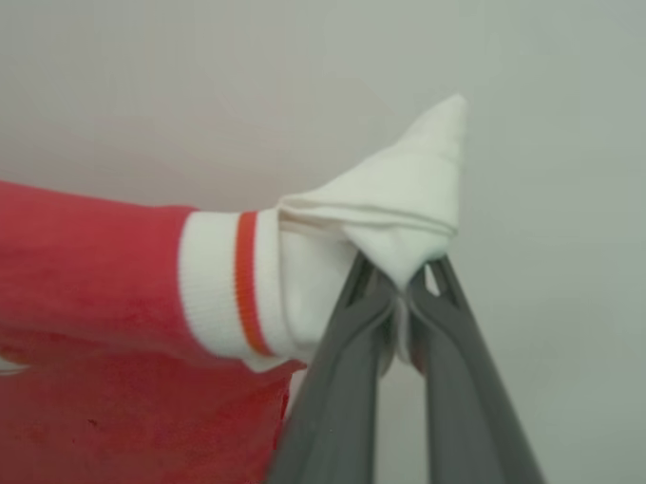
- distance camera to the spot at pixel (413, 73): 19 cm
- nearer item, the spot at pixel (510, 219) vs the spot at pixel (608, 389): the spot at pixel (510, 219)
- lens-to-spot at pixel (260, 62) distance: 21 cm
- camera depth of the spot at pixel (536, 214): 21 cm
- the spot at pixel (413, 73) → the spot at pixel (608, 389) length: 21 cm
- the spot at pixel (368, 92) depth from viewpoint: 20 cm
